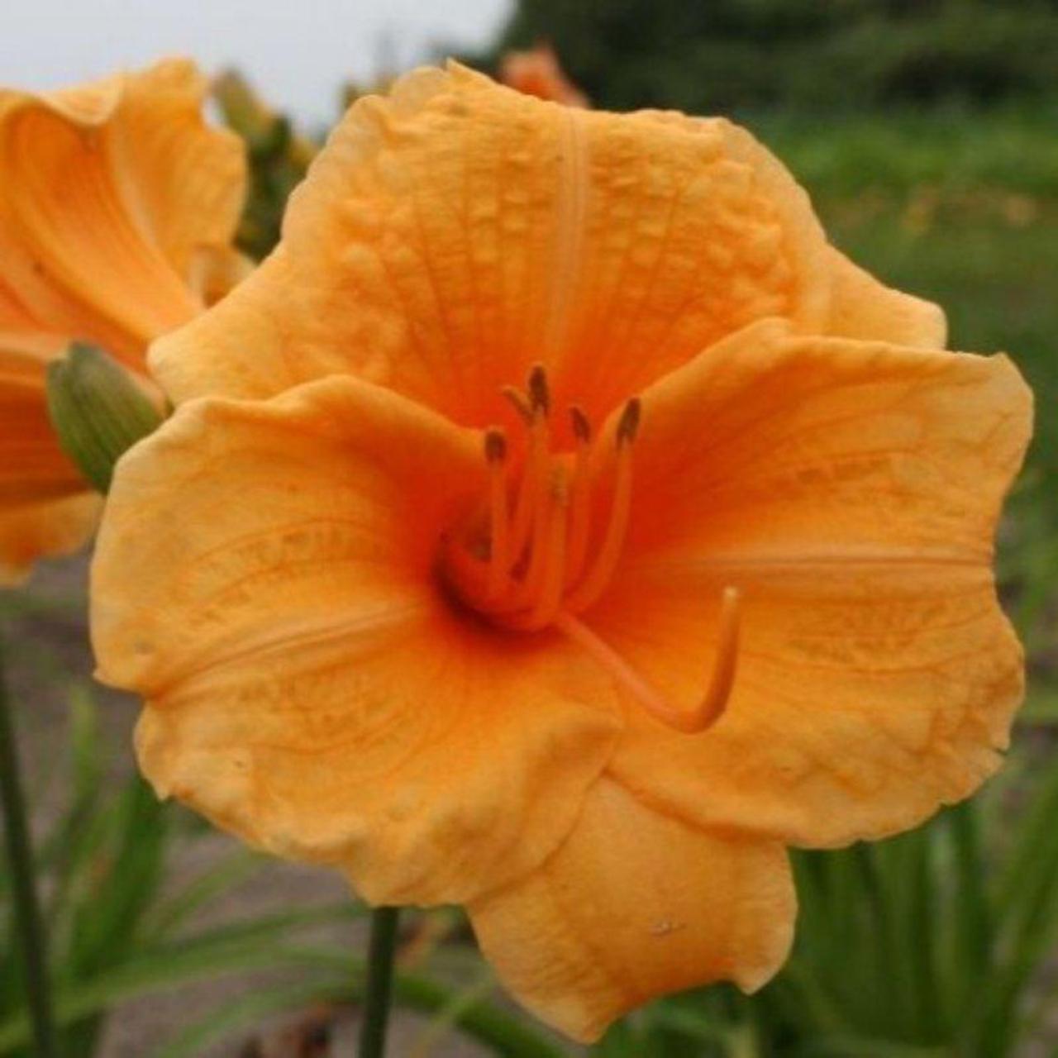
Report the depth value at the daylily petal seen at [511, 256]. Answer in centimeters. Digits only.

36.9

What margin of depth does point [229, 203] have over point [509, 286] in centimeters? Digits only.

8.1

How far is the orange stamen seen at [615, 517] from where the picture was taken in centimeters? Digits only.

36.4

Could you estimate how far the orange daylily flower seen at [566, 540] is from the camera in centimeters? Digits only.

36.5

